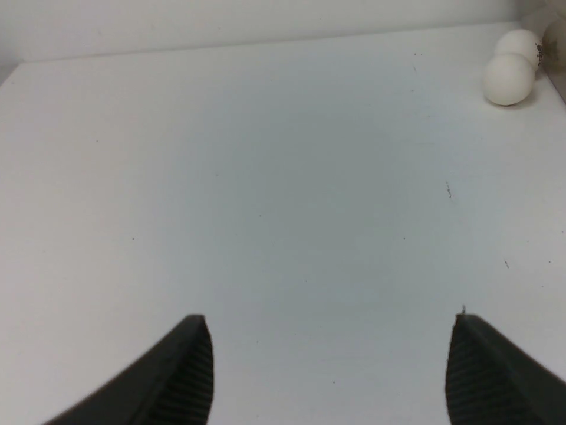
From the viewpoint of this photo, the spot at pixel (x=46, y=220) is 14.8in away.
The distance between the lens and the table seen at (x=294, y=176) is 15.1in.
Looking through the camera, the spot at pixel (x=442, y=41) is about 20.5in away.
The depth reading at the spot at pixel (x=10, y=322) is 12.2in.
